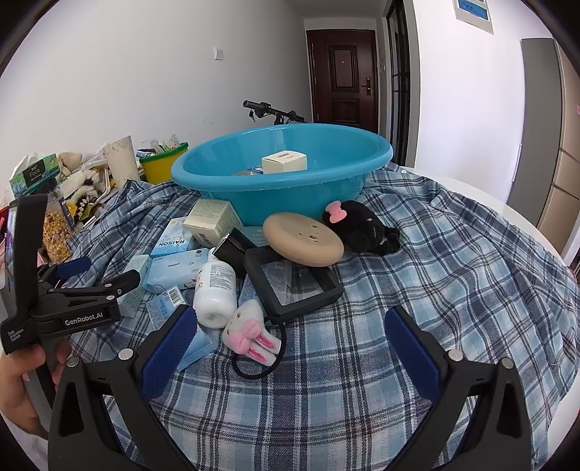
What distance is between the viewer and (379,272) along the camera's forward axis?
0.727 ft

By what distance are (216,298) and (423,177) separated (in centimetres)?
42.1

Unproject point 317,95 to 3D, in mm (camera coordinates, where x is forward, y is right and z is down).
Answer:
(3387, 519, -2675)

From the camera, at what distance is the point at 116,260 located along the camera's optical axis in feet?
0.838

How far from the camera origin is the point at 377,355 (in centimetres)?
15.4

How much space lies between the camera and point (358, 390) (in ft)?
0.436

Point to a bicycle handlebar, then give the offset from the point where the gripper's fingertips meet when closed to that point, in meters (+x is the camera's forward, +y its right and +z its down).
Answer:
[268, 109], offset (0.806, -0.097, -0.679)

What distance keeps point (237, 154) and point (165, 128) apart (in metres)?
0.695

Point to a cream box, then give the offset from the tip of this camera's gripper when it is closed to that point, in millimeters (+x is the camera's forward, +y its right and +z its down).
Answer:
[285, 161], offset (231, -7, -173)

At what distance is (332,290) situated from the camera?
0.622 ft

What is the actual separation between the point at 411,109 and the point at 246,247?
67.90 inches

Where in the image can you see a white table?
[512, 212]

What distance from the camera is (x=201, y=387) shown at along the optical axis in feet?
0.464

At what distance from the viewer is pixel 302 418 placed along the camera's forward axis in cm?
12.1

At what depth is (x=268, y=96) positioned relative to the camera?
1815 millimetres

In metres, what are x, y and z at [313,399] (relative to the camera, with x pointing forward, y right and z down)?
(0.132, 0.018, 0.113)

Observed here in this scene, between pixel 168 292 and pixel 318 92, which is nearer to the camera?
pixel 168 292

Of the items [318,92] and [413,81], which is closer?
[413,81]

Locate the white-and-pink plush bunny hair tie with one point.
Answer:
[250,332]

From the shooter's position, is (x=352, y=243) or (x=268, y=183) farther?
(x=352, y=243)

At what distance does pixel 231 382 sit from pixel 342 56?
14.312 ft
